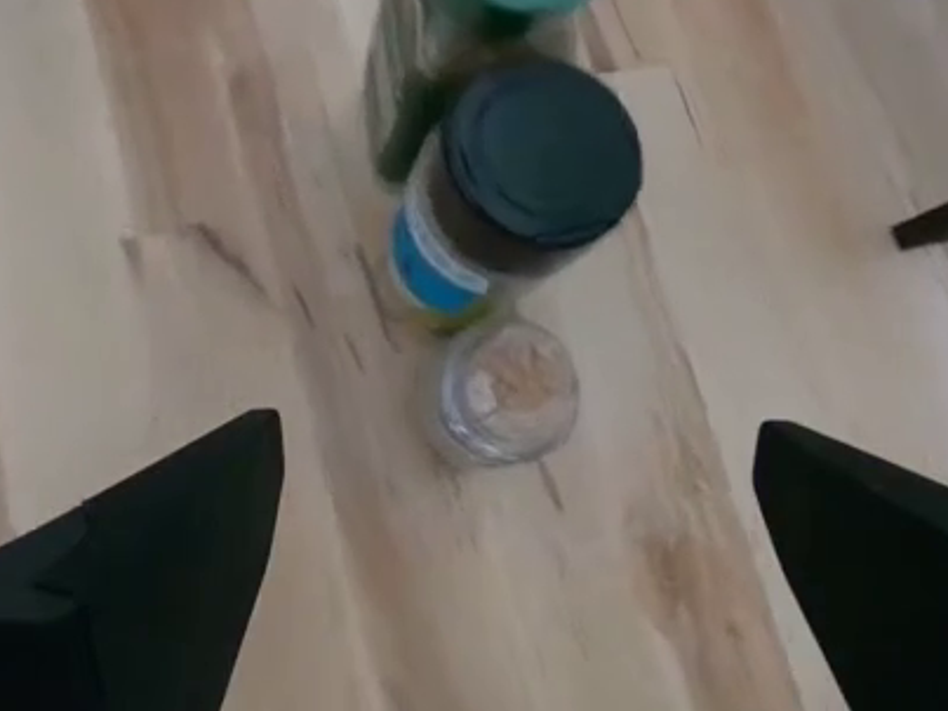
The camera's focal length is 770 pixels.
end effector tip to the dark-lidded jar at <525, 182> distance ... 6.6 cm.
Wrist camera up/down from the tool axis toward the dark lid at <539, 135> ... Up.
gripper approach offset of the dark lid at <539, 135> ... 6.7 cm.
